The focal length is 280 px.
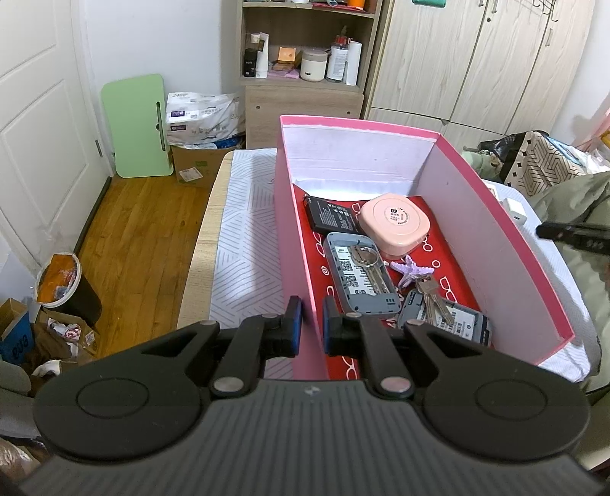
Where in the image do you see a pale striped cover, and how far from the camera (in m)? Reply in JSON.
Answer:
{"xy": [248, 244], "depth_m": 0.299}

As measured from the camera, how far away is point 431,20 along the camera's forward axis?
2.418 feet

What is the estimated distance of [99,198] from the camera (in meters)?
1.238

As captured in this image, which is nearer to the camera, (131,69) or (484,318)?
(484,318)

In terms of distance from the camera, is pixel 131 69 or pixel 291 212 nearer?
pixel 291 212

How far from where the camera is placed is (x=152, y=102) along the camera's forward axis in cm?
115.4

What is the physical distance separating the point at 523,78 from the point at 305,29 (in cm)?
103.3

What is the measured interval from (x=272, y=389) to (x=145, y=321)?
3.539 ft

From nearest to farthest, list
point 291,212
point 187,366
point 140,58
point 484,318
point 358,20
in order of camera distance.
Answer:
point 187,366 < point 291,212 < point 484,318 < point 358,20 < point 140,58

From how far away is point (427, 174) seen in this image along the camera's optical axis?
1.174 ft

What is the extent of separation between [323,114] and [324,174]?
818 millimetres

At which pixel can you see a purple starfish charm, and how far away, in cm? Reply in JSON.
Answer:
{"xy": [412, 267], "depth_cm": 28.8}

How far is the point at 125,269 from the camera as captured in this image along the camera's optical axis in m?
1.027

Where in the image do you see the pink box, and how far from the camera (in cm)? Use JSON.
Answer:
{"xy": [507, 263], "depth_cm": 22.6}

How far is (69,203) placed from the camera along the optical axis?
0.969 meters

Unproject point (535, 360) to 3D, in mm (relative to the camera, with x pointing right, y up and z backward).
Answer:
(199, -111, -174)

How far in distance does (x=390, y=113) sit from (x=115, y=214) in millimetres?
1397

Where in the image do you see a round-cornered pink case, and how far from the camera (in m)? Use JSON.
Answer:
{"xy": [395, 221], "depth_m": 0.308}

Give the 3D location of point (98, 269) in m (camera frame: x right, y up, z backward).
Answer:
(-0.941, -0.150, -1.000)

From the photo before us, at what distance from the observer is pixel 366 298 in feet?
0.809

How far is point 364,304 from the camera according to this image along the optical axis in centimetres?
23.9

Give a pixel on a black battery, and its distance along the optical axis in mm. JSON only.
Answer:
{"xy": [330, 218], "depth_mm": 310}
